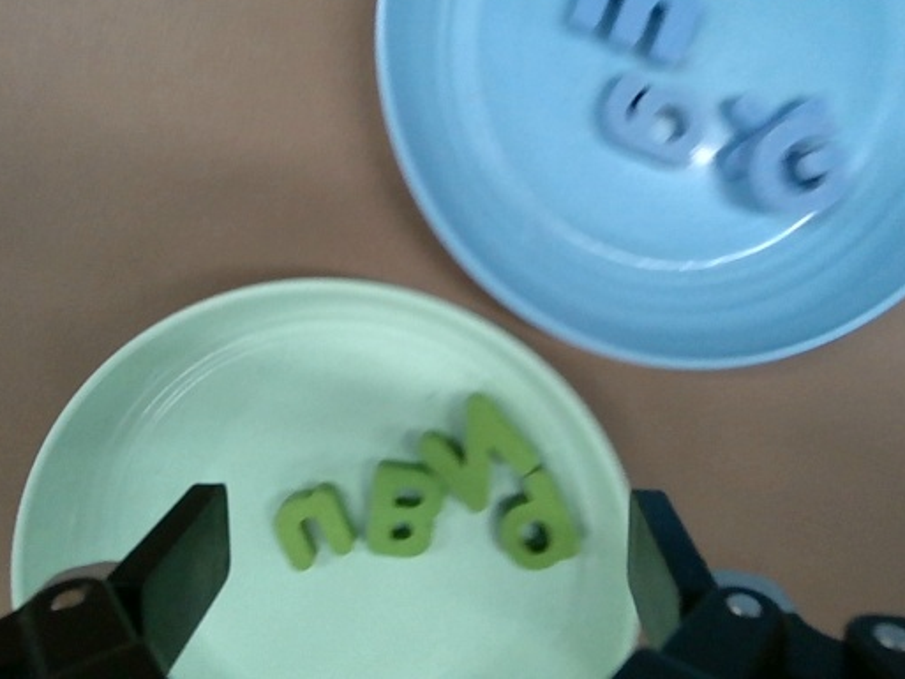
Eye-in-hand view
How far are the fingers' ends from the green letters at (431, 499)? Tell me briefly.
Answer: About 6.5 cm from the green letters at (431, 499).
